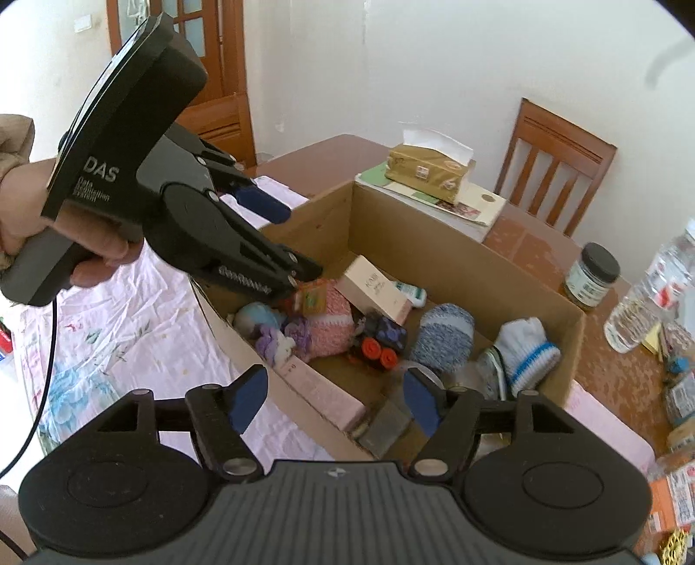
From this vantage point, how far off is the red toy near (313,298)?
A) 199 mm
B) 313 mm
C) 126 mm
B
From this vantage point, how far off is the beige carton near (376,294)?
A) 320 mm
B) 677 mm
A
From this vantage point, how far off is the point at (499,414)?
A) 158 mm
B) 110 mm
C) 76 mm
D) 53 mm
C
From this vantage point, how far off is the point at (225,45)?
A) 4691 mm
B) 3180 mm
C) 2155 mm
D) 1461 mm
D
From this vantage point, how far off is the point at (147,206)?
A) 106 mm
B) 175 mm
A
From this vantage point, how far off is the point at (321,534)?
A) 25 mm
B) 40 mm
B
